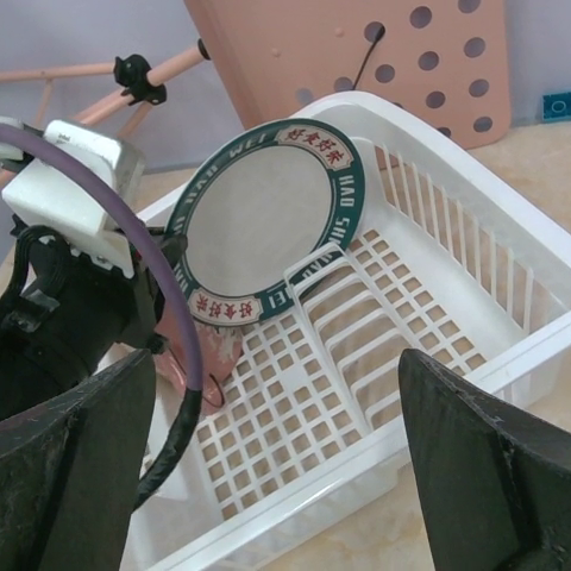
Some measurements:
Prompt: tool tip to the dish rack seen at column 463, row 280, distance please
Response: The fingertips are 13.5 inches from the dish rack seen at column 463, row 280.

